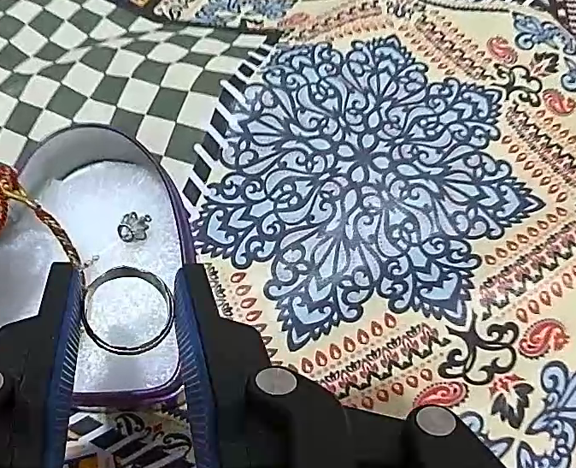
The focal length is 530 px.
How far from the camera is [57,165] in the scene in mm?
177

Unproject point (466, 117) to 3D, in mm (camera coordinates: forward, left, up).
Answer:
(209, -77, 44)

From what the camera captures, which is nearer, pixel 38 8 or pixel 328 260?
pixel 328 260

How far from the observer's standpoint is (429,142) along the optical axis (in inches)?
8.02

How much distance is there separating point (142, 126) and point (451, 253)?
0.439 ft

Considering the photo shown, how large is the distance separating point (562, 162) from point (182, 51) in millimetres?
176

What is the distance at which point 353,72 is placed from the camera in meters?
0.220

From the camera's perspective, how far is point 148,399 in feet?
0.479

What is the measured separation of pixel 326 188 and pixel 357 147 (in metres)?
0.021

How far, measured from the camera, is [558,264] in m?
0.169

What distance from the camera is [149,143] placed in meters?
0.208

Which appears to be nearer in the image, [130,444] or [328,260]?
[130,444]

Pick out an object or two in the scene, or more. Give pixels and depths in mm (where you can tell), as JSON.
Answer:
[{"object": "silver ring", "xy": [128, 310]}, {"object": "patchwork sheet", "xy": [436, 66], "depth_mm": 226}, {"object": "small silver earring", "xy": [134, 226], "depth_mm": 173}]

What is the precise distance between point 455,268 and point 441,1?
0.149 metres

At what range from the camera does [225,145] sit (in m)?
0.206

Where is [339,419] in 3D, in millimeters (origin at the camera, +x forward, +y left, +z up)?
(80, -10, -29)

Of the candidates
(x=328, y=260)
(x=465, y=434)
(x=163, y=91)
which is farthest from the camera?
(x=163, y=91)

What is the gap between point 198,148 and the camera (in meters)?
0.206
